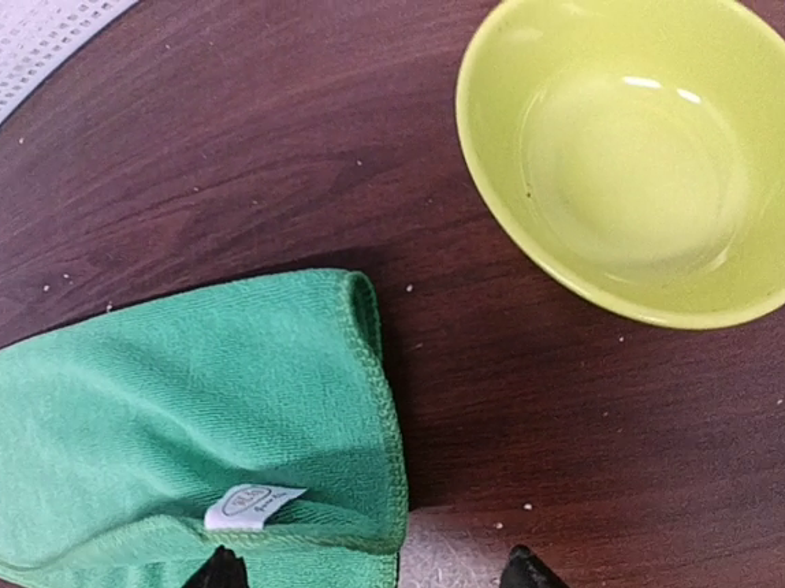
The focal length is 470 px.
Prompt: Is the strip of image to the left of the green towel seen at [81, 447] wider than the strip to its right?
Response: no

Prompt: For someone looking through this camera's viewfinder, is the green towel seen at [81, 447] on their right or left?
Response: left

